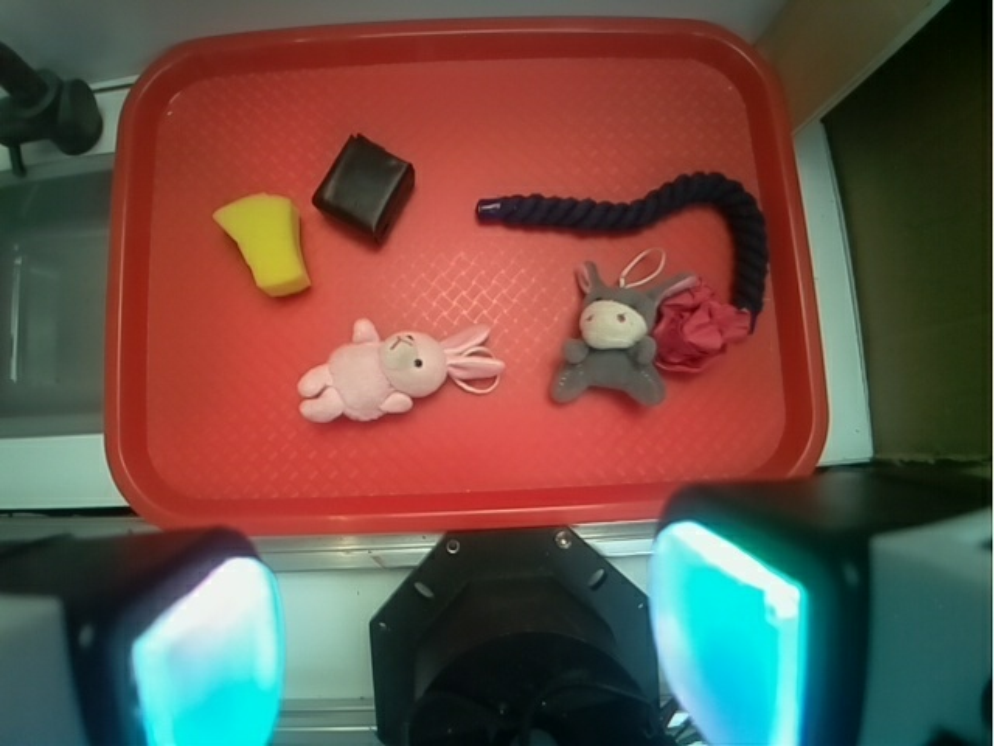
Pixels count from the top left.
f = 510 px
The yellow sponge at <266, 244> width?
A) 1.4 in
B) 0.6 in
A)
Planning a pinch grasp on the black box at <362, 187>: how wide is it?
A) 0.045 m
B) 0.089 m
A)
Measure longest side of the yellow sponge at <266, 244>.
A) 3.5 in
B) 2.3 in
B)
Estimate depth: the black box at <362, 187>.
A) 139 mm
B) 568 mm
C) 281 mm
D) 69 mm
C)
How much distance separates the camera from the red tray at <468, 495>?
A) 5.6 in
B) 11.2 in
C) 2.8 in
B)
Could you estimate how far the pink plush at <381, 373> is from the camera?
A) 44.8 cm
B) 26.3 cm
B)
